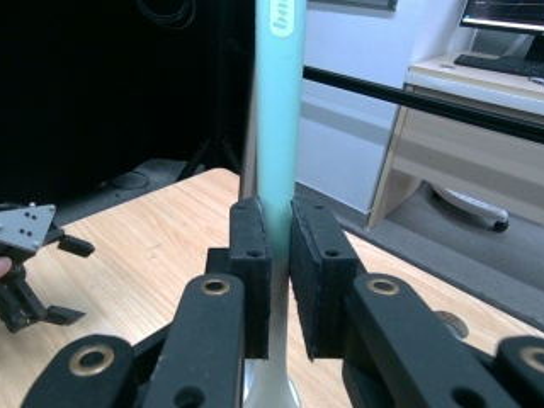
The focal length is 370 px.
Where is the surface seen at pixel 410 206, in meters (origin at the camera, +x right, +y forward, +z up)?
(0.710, 1.962, -0.013)

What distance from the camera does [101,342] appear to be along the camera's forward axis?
0.183ft

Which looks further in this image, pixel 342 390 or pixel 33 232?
pixel 342 390

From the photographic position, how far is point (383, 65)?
4.771ft

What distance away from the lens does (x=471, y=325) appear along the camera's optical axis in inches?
20.77

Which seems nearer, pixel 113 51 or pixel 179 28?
pixel 113 51

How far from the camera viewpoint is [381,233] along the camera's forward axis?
1.733m

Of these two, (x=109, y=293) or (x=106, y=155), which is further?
(x=106, y=155)

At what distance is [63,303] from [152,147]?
4.639 ft

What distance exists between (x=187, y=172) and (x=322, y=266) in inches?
66.52

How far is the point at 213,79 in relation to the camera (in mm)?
1615

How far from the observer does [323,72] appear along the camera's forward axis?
131.5cm

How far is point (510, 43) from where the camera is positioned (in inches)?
71.64

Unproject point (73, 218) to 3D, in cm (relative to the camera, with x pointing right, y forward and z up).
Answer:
(-87.6, 156.8, -6.4)

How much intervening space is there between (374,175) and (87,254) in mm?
1398

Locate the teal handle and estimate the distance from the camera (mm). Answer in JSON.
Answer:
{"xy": [277, 109], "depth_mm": 91}

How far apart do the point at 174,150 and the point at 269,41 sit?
1.918 meters

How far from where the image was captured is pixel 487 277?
1.544 m
